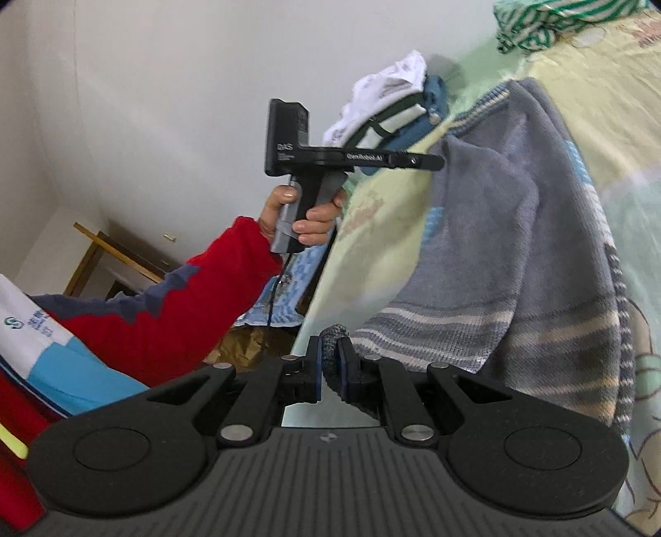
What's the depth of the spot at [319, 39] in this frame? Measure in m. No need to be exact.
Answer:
About 0.59 m
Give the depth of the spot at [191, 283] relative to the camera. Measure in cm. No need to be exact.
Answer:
About 39 cm
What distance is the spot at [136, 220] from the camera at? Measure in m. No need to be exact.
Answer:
About 1.69 m
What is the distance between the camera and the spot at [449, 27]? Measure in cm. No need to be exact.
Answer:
About 47 cm
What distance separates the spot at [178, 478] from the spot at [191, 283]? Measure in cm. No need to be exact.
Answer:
About 39 cm
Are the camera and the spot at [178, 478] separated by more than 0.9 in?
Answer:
Yes
